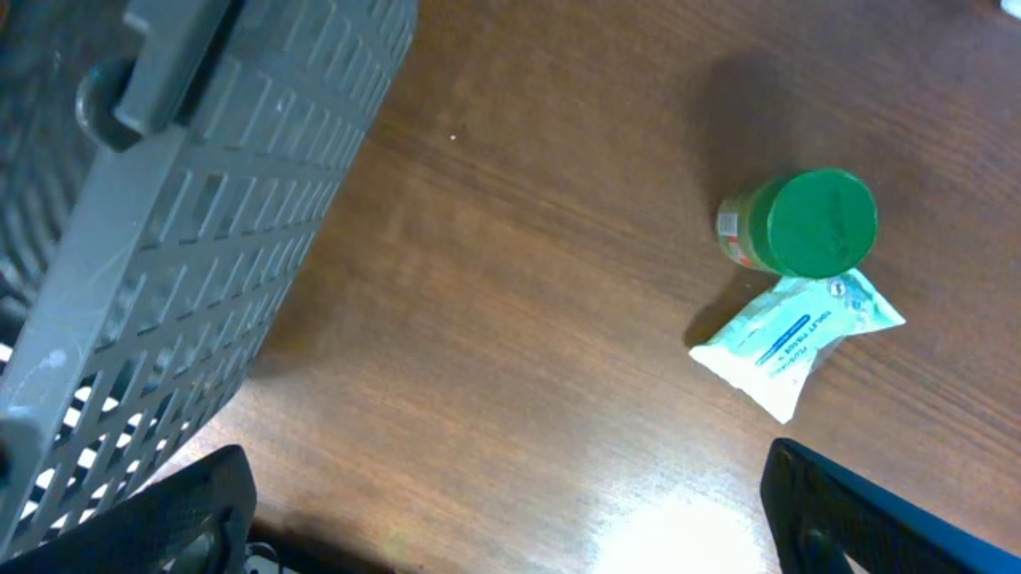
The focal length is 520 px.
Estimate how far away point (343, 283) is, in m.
0.397
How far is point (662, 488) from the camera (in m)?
0.412
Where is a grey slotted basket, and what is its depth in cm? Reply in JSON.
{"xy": [203, 204], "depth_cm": 18.2}
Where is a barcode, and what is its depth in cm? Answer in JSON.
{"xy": [728, 217], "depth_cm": 35.9}
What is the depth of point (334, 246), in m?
0.394
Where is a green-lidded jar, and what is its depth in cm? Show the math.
Pixel: (795, 225)
Edge pixels: (786, 178), (811, 277)
Size in the image = √((811 - 786)² + (277 - 178)²) = 102 px
Physical size ≈ 6.1 cm
Depth = focal length × physical size / size in the image = 520 × 6.1 / 102 = 31.1 cm
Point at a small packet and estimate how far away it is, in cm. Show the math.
Pixel: (792, 326)
Edge pixels: (738, 386), (866, 278)
Size in the image = √((866 - 738)² + (386 - 278)²) = 167 px
Physical size ≈ 11.6 cm
Depth = focal length × physical size / size in the image = 520 × 11.6 / 167 = 36.1 cm
